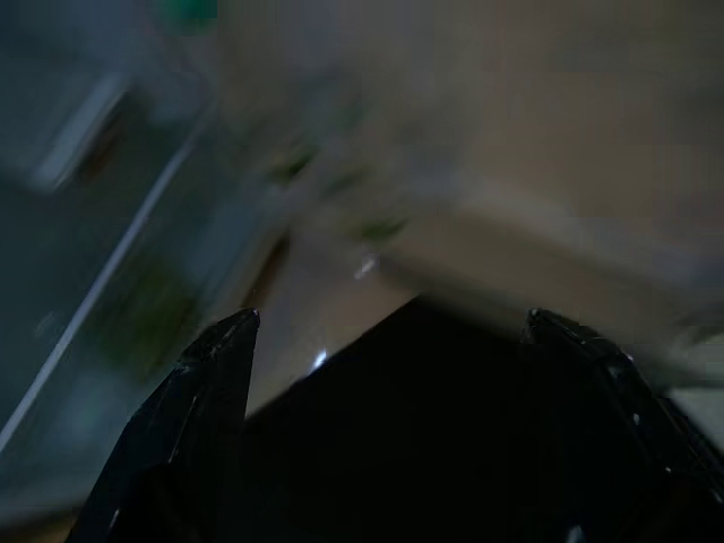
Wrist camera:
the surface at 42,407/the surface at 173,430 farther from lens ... The surface at 42,407
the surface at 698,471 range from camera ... 6.1 cm
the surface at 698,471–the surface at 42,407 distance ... 60.7 cm
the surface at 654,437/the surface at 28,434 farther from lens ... The surface at 28,434
